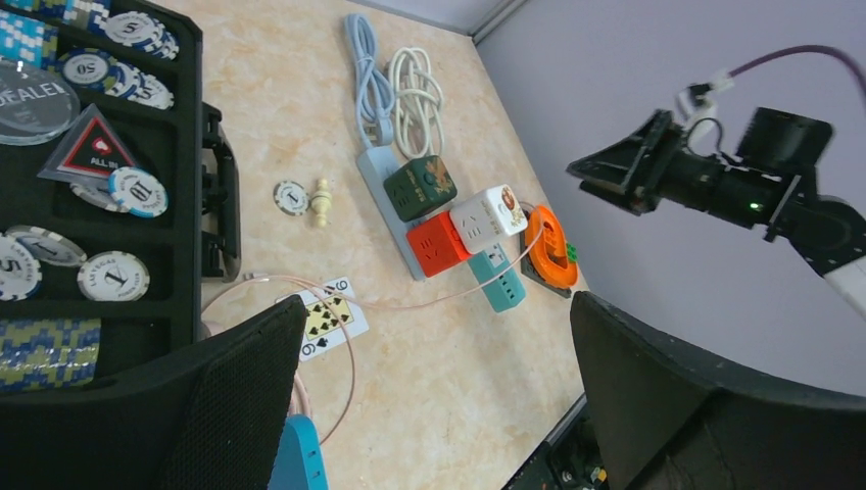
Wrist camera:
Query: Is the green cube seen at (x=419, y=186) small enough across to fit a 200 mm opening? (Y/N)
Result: Y
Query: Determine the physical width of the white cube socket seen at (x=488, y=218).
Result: 72 mm
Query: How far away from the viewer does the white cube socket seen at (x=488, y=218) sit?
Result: 464 mm
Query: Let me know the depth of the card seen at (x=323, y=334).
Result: 433 mm
